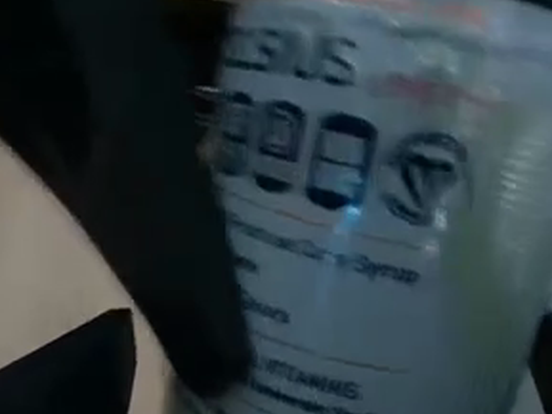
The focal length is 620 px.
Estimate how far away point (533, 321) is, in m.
0.094
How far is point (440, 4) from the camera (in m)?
0.075
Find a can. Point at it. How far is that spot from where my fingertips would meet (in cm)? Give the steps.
Where the fingertips would meet: pixel (348, 344), depth ≈ 11.0 cm
Can: pixel (411, 81), depth ≈ 7.5 cm
Forward = object depth − fingertip depth = 7.5 − 11.0 = -3.5 cm
Right of the fingertips ≈ 0.5 cm
Down from the fingertips ≈ -3.8 cm
Total distance = √(forward² + right² + down²) = √((-3.5)² + 0.5² + (-3.8)²) = 5.2 cm
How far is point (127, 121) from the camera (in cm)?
8.3
